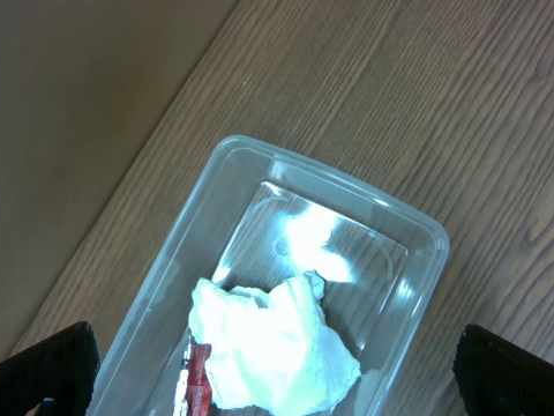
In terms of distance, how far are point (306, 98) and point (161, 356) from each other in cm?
29.4

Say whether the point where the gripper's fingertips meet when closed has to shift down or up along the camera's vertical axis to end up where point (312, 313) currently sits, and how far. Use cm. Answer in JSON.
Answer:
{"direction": "down", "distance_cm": 5.5}

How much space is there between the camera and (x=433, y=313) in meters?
0.33

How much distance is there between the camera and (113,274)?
0.40 meters

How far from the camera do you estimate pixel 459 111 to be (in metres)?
0.36

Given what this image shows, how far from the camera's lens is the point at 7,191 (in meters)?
0.31

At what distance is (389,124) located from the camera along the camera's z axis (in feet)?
1.21

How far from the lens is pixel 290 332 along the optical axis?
1.037 feet

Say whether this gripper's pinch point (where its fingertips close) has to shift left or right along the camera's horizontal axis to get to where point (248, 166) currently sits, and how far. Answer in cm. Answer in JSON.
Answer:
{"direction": "left", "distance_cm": 2.4}

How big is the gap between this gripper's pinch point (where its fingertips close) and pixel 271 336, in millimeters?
237

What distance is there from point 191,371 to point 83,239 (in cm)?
19.7

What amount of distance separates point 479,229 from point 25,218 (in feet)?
1.35

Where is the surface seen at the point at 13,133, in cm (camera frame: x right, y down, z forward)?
(-20.7, -5.9, 29.0)

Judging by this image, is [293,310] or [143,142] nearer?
[293,310]

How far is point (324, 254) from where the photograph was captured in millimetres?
359

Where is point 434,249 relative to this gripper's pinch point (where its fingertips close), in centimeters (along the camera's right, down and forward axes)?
(10.4, -0.8, 15.0)

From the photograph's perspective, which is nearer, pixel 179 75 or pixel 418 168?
pixel 418 168

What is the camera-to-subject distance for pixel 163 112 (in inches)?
16.63

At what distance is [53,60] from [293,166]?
0.21 m

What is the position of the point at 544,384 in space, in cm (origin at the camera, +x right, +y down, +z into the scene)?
(4.7, 3.1, 6.6)

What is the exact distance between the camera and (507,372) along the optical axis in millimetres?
75

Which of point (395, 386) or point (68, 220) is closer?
point (395, 386)

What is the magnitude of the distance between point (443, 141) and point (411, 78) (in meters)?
0.07

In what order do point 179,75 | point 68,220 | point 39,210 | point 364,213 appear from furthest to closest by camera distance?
point 179,75 → point 68,220 → point 39,210 → point 364,213

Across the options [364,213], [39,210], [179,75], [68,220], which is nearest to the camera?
[364,213]

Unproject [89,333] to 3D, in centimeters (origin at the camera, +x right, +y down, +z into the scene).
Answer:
(-4.7, 3.1, 9.3)

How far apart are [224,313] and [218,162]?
0.13 m
